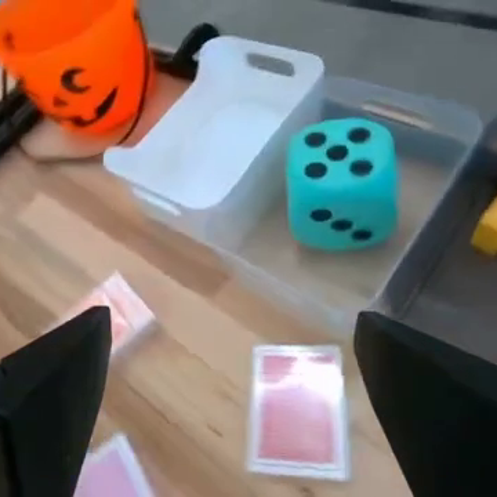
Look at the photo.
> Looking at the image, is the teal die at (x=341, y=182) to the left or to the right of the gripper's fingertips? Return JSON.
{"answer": "right"}
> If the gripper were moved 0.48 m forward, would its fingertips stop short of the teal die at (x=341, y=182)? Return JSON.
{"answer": false}
